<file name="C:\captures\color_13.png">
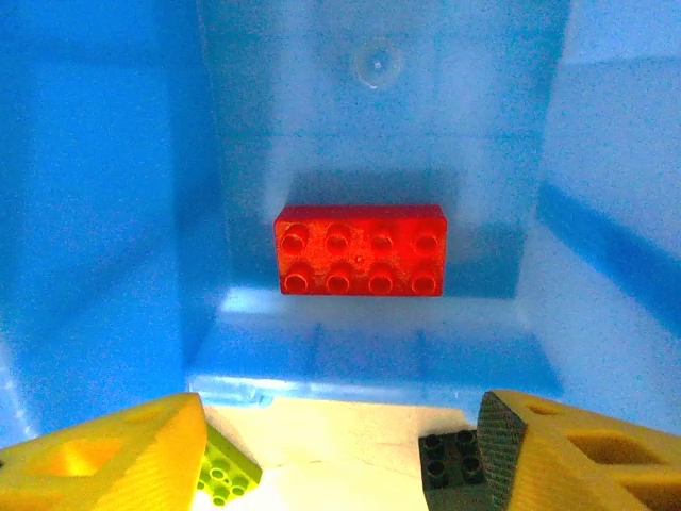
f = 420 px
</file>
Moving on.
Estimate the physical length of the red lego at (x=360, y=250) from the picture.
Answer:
6.3 cm
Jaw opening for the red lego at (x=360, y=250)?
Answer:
3.5 cm
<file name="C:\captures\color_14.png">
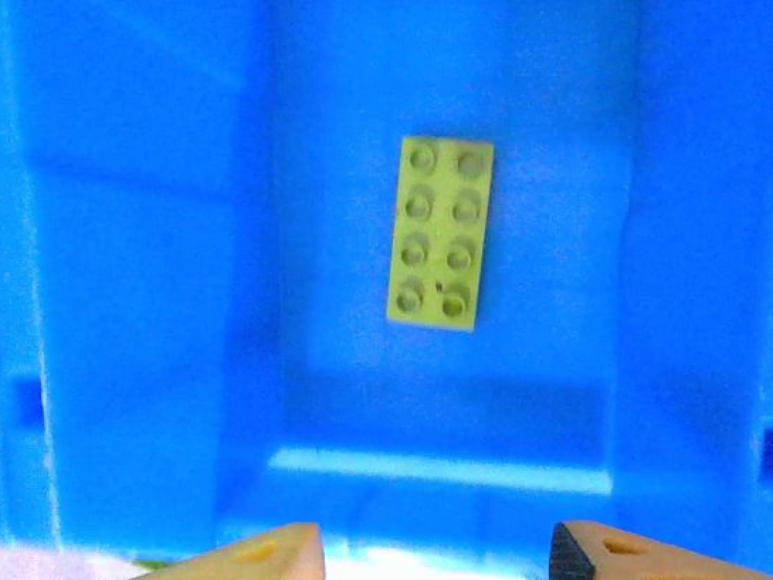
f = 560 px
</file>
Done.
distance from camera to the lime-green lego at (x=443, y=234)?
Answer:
19.5 cm
